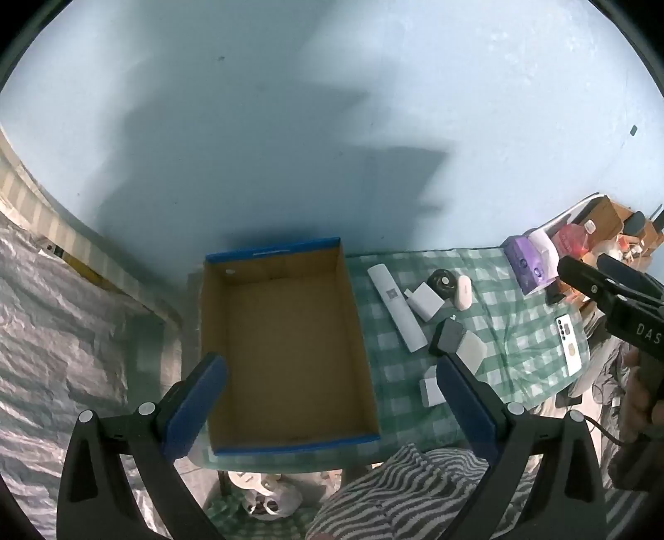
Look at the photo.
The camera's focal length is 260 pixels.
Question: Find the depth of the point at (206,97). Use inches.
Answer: 7.9 inches

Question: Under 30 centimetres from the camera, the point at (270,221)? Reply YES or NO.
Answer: NO

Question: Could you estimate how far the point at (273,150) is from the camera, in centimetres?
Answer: 28.8 centimetres

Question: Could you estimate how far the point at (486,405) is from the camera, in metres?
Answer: 0.067 metres

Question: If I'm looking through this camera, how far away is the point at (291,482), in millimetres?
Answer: 827 millimetres

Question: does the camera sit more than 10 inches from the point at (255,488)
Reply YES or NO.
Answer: YES

